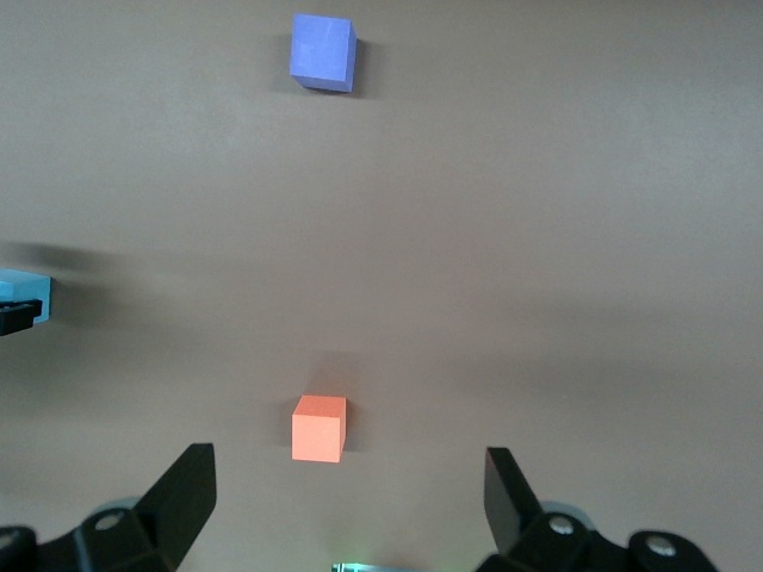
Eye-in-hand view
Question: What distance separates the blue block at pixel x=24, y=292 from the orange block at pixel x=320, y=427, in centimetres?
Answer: Close to 40.1 centimetres.

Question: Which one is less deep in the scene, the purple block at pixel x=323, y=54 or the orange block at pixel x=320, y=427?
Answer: The purple block is the nearer one.

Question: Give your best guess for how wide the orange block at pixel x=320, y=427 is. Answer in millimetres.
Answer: I'd estimate 69 millimetres.

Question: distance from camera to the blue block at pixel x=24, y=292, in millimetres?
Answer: Its depth is about 563 millimetres.

